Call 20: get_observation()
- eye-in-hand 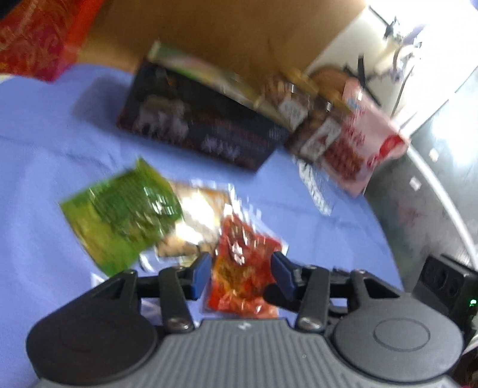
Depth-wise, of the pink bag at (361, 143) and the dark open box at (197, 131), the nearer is the dark open box.
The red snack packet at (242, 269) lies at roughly 156 millimeters from the camera.
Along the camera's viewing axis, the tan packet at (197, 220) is 180 millimeters out.
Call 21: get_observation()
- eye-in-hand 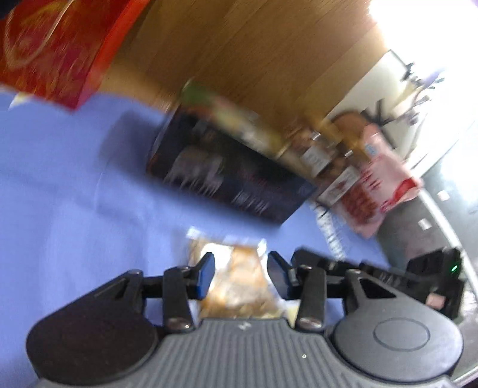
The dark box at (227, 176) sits 233 millimeters from the camera.
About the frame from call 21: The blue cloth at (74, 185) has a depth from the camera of 140 millimeters.
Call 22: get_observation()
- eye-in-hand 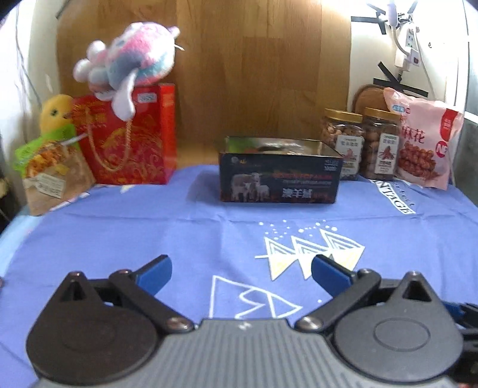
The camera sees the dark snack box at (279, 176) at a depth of 345 millimeters.
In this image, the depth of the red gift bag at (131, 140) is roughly 366 millimeters.
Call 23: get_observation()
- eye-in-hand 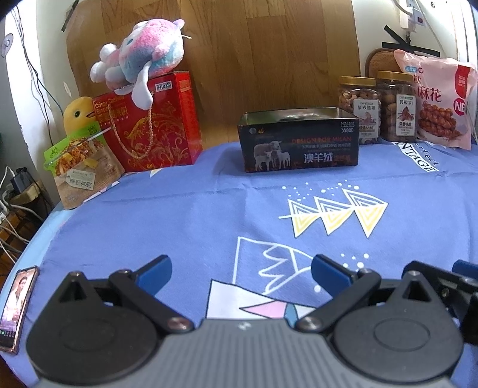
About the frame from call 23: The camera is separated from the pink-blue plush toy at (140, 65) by 310 millimeters.
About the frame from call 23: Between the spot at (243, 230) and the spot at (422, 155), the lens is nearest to the spot at (243, 230).
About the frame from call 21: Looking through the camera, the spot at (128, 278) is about 83 millimeters away.
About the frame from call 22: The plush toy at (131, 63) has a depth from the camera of 277 millimeters.
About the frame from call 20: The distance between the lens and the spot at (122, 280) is 83 millimeters.
